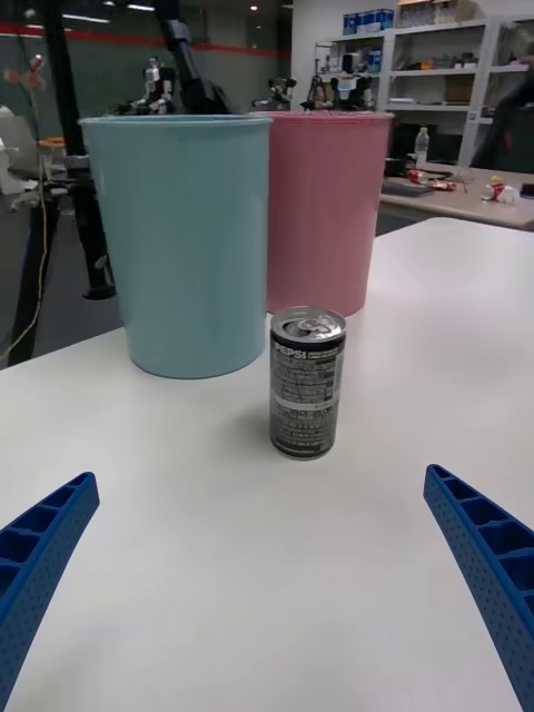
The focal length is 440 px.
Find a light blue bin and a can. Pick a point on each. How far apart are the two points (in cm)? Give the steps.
Light blue bin: pixel (186, 224), depth ≈ 34.6 cm
Can: pixel (306, 354), depth ≈ 28.2 cm
Difference in the image plane ≈ 13.7 cm
Depth difference = 34.6 - 28.2 = 6.4 cm
Straight-line distance = √(difference in the image plane² + depth difference²) = √(13.7² + 6.4²) = 15.1 cm
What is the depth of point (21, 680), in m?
0.198
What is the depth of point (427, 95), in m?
6.327
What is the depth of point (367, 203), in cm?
48.1
